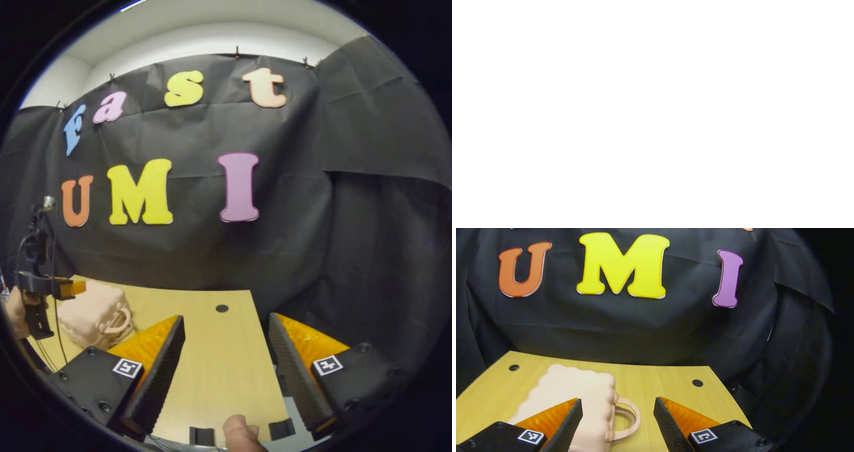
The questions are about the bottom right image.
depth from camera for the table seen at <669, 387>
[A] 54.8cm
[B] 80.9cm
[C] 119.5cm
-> [A] 54.8cm
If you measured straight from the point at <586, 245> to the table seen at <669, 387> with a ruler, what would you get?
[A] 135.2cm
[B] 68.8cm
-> [B] 68.8cm
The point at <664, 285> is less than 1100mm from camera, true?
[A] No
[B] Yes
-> [B] Yes
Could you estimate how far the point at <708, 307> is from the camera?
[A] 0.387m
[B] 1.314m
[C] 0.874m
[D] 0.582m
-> [D] 0.582m
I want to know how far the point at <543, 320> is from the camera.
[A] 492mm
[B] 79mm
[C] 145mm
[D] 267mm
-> [A] 492mm
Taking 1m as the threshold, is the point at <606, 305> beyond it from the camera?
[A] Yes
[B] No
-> [B] No
